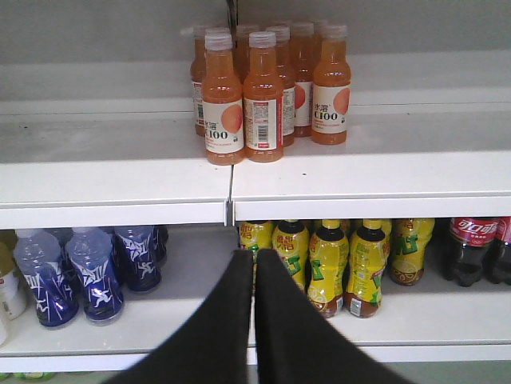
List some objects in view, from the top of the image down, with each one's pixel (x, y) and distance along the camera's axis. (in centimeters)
- orange sauce bottle: [318, 24]; 67.4 cm
- orange sauce bottle: [302, 34]; 66.9 cm
- orange sauce bottle: [241, 52]; 61.5 cm
- orange sauce bottle: [198, 66]; 70.2 cm
- orange sauce bottle: [285, 70]; 63.4 cm
- orange sauce bottle: [332, 76]; 65.6 cm
- orange sauce bottle: [263, 87]; 59.3 cm
- orange sauce bottle: [221, 87]; 58.7 cm
- yellow bottle: [255, 235]; 71.8 cm
- yellow bottle: [412, 236]; 74.1 cm
- yellow bottle: [290, 238]; 68.8 cm
- cola bottle: [469, 239]; 73.9 cm
- yellow bottle: [329, 246]; 66.5 cm
- dark blue bottle: [89, 250]; 66.7 cm
- dark blue bottle: [37, 254]; 66.1 cm
- cola bottle: [497, 260]; 76.7 cm
- dark blue bottle: [140, 269]; 78.3 cm
- yellow bottle: [362, 297]; 70.1 cm

